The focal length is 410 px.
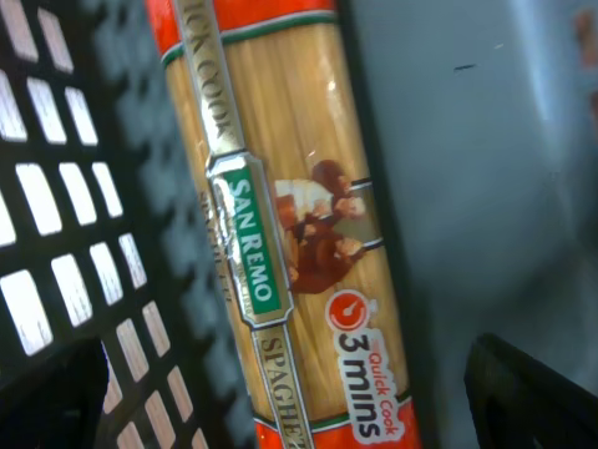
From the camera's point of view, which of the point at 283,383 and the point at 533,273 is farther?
the point at 533,273

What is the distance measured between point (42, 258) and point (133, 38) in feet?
0.411

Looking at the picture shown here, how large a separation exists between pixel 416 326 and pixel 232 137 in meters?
0.141

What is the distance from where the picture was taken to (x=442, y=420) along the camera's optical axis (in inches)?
8.95

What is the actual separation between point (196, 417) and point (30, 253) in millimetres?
120

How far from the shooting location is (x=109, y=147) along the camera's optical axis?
0.199 meters

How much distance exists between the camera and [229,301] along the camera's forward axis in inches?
7.66

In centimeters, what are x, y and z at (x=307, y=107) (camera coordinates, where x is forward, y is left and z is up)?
(17.8, -0.4, 5.1)

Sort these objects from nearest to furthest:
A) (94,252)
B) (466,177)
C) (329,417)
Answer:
(94,252)
(329,417)
(466,177)

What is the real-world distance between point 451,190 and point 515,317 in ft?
0.258

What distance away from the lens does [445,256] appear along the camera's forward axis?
21.9 centimetres

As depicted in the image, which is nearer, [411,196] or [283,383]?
[283,383]

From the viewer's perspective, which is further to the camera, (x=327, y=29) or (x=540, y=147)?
(x=540, y=147)

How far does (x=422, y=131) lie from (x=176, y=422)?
189 mm

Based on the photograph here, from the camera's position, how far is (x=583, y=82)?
0.636 ft

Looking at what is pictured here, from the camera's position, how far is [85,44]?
0.202 meters

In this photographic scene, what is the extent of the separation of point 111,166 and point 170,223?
0.041 metres

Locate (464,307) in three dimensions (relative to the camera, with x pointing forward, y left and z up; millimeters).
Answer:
(222, -90, -45)

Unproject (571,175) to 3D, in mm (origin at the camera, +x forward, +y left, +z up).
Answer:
(208, -140, 25)

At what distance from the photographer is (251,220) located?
0.182 meters

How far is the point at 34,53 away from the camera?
6.63 inches

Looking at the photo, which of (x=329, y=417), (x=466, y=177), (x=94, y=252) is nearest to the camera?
(x=94, y=252)

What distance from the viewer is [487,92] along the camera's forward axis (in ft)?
0.678
